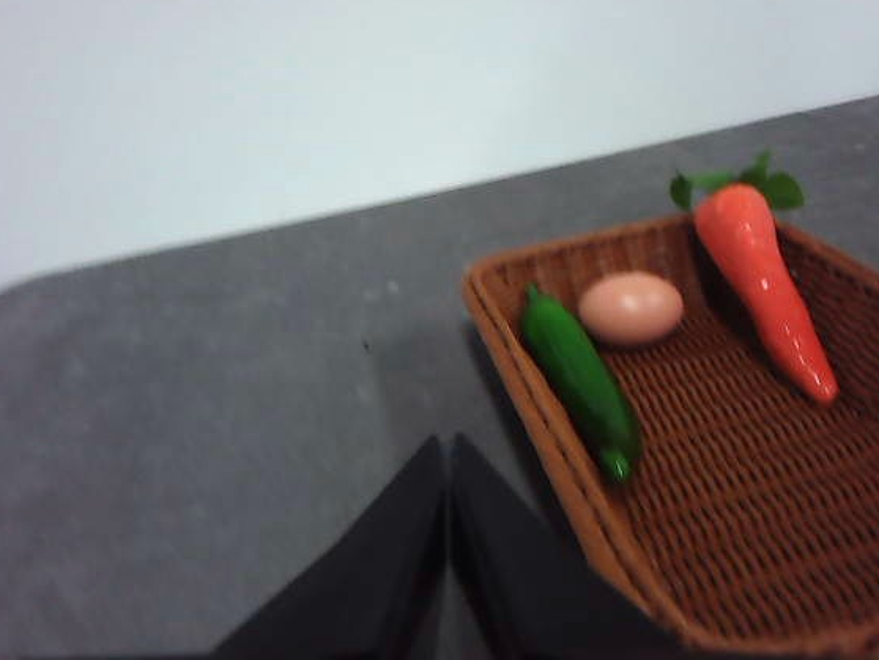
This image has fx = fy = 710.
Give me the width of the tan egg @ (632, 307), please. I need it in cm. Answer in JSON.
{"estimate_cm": 4.3}
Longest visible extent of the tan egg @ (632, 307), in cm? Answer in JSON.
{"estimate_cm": 6.1}
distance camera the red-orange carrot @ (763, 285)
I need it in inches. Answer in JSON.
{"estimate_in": 15.3}
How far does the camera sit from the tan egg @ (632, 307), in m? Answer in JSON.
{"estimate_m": 0.402}
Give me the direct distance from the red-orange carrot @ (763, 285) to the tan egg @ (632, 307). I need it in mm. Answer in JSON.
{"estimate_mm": 69}
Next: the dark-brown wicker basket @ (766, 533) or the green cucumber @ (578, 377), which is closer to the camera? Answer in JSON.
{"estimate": "dark-brown wicker basket"}
